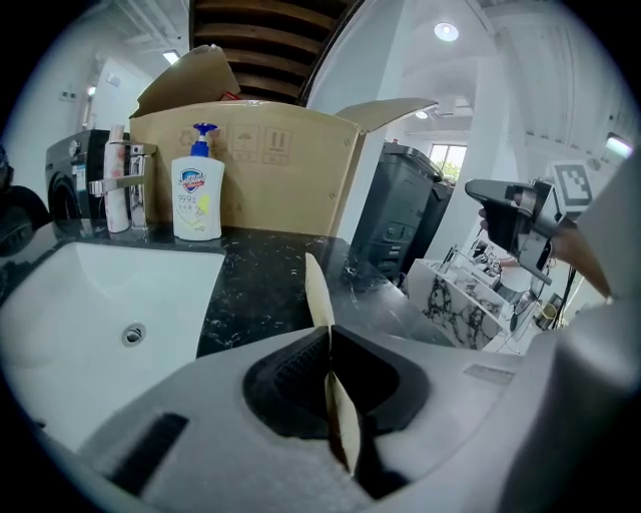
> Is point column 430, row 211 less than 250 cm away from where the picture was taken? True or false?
True.
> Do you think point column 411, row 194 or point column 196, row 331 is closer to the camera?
Point column 196, row 331.
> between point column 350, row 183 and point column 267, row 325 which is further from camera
Point column 350, row 183.
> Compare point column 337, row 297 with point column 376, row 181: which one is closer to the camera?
Point column 337, row 297.
